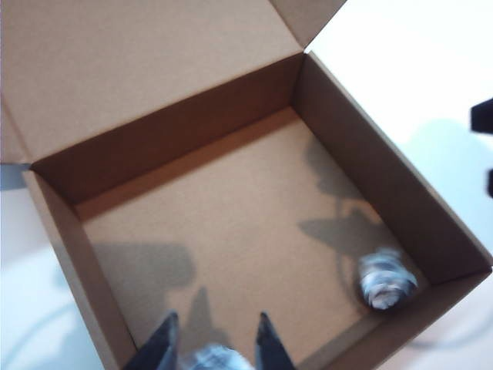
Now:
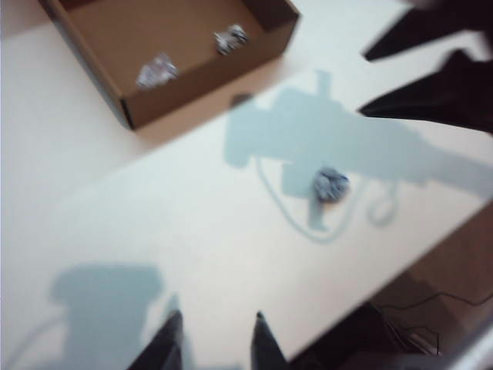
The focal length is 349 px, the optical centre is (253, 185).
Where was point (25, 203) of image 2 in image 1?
out of view
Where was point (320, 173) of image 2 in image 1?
out of view
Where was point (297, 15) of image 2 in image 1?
[489, 269]
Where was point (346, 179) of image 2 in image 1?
out of view
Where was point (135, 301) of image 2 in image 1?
out of view
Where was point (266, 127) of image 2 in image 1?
out of view
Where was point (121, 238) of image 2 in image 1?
out of view
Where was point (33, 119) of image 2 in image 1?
out of view
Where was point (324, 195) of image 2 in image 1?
out of view
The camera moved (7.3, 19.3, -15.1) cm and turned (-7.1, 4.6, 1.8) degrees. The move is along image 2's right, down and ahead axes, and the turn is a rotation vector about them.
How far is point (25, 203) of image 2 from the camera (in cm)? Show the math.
Match in image 1: out of view, so can't triangulate
Depth: about 32.9 cm
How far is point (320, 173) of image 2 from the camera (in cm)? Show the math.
Match in image 1: out of view, so can't triangulate
Depth: about 38.2 cm
